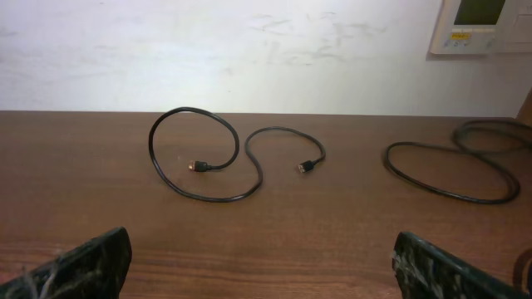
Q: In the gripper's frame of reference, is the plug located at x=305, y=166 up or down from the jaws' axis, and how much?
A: down by 5.2 inches
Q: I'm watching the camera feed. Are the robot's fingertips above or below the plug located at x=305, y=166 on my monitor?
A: below
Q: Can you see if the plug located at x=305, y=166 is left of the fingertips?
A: no
